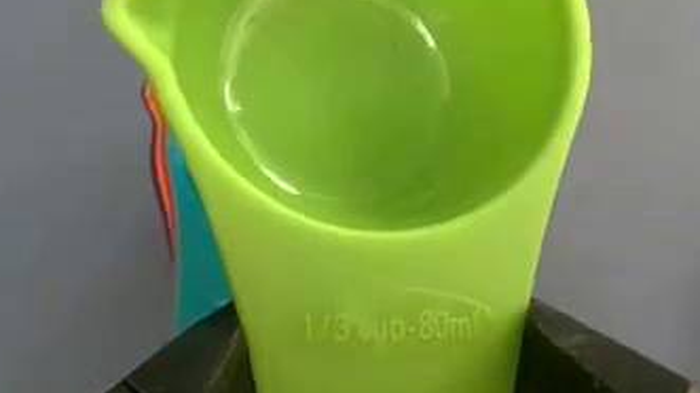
Operator: What distance separates the surface at (489,391) from the camera? Report lengths in m.
Robot: 0.096
Operator: the depth at the green measuring cup at (358,49)? Report lengths in m.
Robot: 0.105
Operator: How far is the green measuring cup at (358,49) away from the surface at (307,34)? Report lengths in m.
Robot: 0.008
Operator: what depth is the surface at (544,26) at
Report lengths in m.
Robot: 0.094
Operator: The surface at (254,320) — depth? Report lengths in m.
Robot: 0.089
Operator: How far away does the surface at (371,49) sit from the point where this was shot? Report lengths in m.
Robot: 0.105
